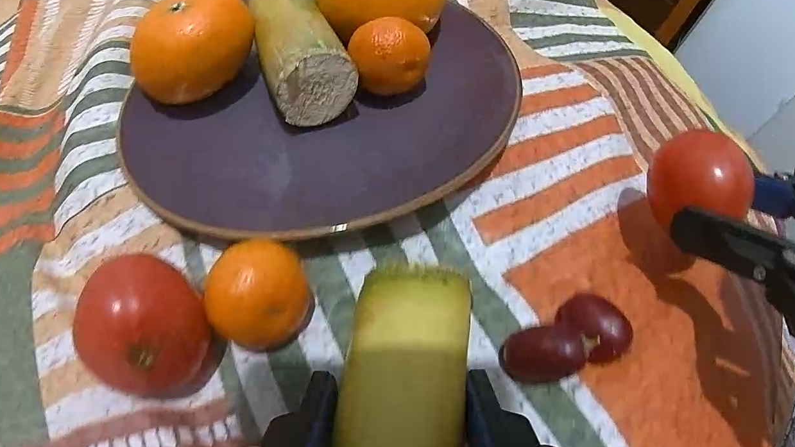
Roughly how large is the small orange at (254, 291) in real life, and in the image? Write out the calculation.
True span ≈ 3.3 cm
Edges: (239, 242), (272, 348)
Span in the image = √((272 - 239)² + (348 - 242)²) = 111 px
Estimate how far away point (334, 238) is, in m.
0.14
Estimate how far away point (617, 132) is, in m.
0.18
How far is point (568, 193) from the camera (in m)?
0.16
